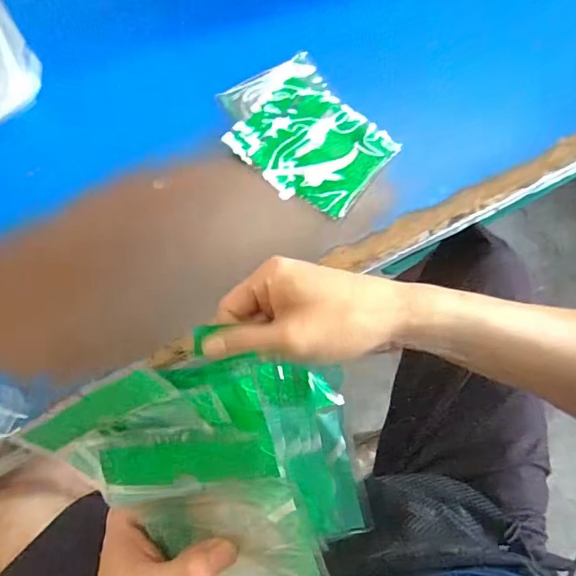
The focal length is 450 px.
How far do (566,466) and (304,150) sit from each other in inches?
39.62

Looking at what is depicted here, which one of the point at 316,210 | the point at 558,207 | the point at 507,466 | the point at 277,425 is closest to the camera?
the point at 277,425

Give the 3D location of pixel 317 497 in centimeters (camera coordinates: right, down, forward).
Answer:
(1.8, 13.1, 28.3)

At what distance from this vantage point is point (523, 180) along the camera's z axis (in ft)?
1.485

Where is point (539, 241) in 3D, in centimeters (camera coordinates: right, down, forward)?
(72.4, -13.4, 130.7)

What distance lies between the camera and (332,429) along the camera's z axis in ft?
0.942

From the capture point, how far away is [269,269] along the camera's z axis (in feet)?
0.977

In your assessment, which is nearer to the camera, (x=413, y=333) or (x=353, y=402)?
(x=413, y=333)

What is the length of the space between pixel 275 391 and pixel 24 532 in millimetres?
315

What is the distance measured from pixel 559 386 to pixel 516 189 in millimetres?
229

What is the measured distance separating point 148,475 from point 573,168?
0.497 m

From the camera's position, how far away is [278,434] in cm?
26.1

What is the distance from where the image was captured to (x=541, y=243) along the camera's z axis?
51.60 inches

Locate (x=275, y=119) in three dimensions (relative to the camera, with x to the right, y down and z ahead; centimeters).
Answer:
(-1.3, -16.6, 44.6)

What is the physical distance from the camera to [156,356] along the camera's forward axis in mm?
381

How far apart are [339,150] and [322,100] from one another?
5.4cm

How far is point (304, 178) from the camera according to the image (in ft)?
1.415

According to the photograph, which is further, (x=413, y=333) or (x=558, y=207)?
(x=558, y=207)

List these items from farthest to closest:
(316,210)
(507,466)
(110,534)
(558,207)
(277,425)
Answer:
(558,207) > (507,466) > (316,210) > (110,534) > (277,425)

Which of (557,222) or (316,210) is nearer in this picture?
(316,210)

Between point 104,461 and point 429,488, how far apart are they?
344 millimetres

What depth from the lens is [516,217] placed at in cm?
126.5

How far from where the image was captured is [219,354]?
0.293 m
